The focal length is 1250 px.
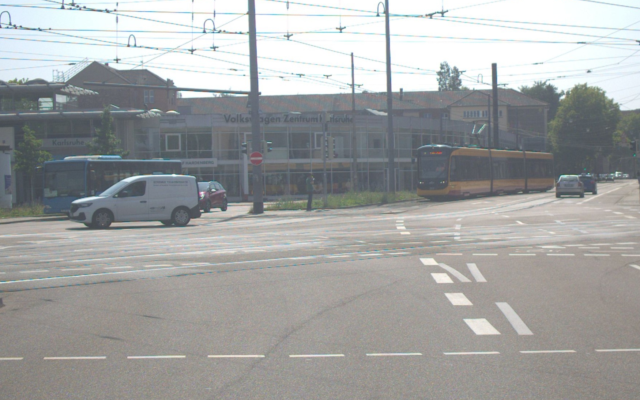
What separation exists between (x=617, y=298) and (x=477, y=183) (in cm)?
6241

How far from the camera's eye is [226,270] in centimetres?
2066

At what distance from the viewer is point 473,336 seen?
12634mm

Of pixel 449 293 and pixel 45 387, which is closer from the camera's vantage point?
pixel 45 387

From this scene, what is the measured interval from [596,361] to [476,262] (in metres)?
11.3

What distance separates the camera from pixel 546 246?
25.5 meters

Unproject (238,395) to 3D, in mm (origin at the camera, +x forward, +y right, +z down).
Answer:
(9113, -592, 1412)

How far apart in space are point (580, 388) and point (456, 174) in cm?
6646

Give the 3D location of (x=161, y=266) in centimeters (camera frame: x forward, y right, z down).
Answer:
(2187, -277, 115)

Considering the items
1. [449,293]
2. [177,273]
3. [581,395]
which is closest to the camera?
[581,395]

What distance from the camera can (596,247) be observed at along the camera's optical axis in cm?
2532

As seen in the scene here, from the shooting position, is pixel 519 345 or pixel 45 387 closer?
pixel 45 387

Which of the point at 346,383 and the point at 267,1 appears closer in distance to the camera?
the point at 346,383

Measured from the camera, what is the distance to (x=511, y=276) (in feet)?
64.4

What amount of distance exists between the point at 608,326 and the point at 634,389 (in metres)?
4.15

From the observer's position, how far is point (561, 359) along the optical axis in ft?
35.6

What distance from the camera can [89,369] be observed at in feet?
34.2

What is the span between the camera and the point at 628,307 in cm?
1534

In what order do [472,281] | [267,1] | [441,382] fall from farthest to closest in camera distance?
1. [267,1]
2. [472,281]
3. [441,382]

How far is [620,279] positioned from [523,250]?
560cm

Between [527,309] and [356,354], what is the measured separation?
14.7 feet

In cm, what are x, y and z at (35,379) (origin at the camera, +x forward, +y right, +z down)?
(981, -222, 139)

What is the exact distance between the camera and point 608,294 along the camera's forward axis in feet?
54.8
